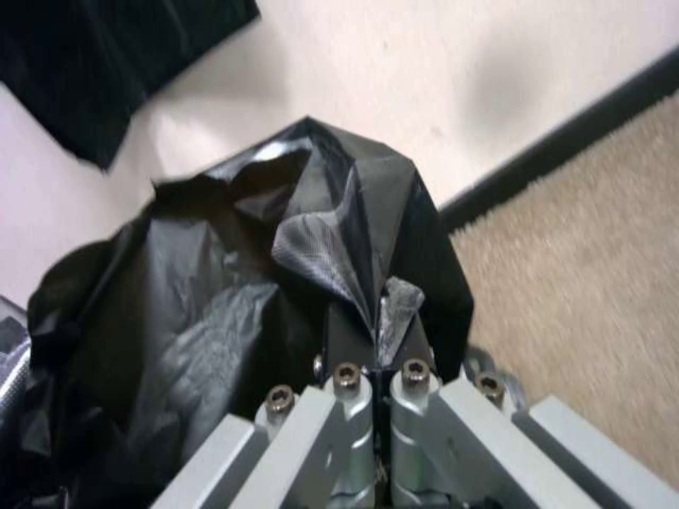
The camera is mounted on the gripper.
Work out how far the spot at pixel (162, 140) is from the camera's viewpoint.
44.4 cm
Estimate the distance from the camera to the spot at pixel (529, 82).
47.7 cm
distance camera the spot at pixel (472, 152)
51.5 cm
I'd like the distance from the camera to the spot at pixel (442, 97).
47.0 cm
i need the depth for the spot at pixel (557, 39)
45.4 cm
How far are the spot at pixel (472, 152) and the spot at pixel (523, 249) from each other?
13.0 cm
